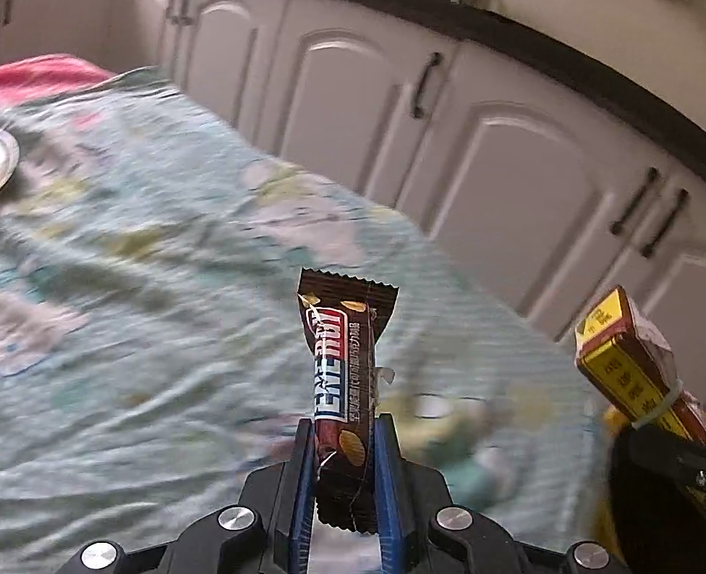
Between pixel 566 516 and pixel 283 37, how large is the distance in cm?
96.9

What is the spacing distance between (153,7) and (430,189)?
100.3 centimetres

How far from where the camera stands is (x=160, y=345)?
186mm

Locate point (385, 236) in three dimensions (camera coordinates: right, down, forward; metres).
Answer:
(0.022, -0.035, 0.303)

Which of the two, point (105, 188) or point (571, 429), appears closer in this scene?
point (571, 429)

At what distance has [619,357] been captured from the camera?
145 millimetres

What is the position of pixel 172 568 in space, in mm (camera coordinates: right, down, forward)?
(-29, 45, 57)

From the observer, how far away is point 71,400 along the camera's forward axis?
14.9 cm

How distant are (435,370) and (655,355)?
0.114 m

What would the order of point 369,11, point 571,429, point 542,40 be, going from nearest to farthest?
point 571,429
point 542,40
point 369,11

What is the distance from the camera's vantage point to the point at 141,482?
0.445 feet

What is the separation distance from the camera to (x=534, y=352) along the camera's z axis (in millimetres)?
270

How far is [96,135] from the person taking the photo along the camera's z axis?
0.301 meters

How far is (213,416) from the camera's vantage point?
16.8 centimetres

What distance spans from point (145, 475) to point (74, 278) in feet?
0.369

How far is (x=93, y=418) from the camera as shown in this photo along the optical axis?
148 millimetres

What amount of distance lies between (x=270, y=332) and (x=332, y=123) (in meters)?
0.744

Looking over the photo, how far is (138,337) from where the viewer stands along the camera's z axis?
184mm

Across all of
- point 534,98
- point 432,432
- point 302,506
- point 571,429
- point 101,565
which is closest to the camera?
point 101,565

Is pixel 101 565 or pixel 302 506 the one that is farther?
pixel 302 506

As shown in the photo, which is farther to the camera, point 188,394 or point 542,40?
point 542,40

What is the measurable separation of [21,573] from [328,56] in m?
0.906

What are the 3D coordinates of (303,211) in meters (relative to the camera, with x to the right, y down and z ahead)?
(-0.033, -0.051, 0.299)
